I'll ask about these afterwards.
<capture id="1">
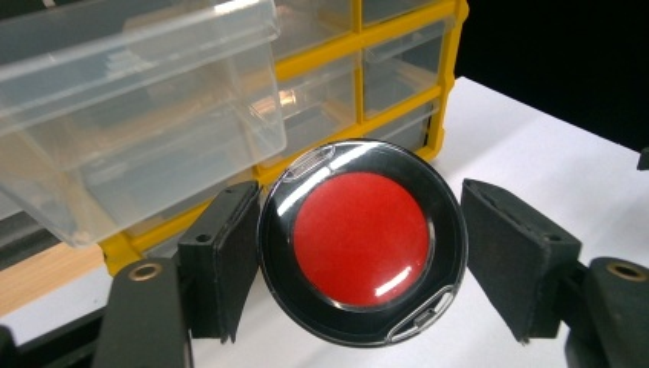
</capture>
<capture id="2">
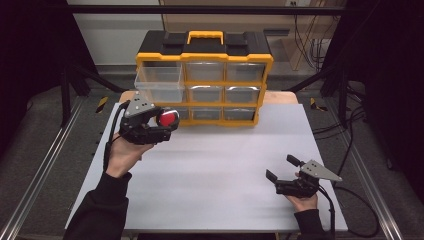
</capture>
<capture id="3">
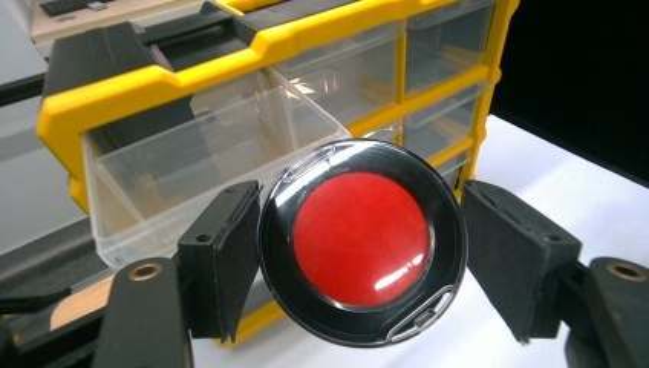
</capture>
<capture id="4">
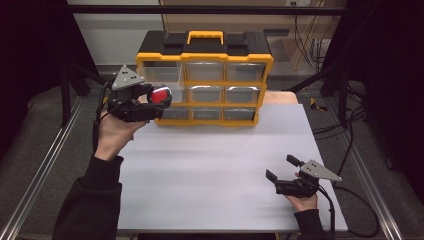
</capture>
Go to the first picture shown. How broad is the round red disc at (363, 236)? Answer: 0.032 m
